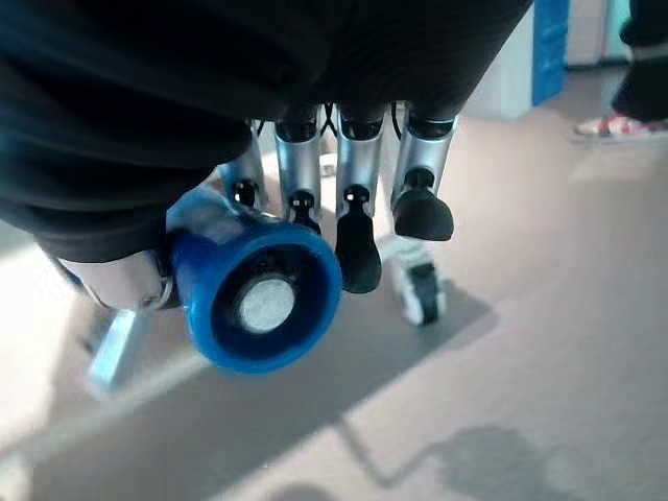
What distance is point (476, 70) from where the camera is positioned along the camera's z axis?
69 mm

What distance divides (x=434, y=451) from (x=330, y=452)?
135 mm

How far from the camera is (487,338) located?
1.685 feet

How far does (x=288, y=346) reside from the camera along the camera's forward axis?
3.26 inches

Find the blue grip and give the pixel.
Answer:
(255,294)

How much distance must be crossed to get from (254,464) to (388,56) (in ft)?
1.70

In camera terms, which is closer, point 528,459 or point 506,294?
point 528,459

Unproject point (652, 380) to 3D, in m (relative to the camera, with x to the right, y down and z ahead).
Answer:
(0.418, 0.142, 0.406)

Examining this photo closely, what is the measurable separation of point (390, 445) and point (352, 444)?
51 millimetres

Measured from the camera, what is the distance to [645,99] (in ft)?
3.02

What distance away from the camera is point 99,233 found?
56 millimetres

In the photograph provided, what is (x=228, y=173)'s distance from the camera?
0.15 m

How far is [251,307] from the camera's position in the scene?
6.8 centimetres

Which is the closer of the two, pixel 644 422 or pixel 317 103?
pixel 317 103

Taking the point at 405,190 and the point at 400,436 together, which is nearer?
the point at 405,190

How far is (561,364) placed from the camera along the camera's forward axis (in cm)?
45.3

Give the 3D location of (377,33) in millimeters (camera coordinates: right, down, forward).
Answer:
(10, -40, 56)

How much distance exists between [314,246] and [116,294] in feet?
0.16
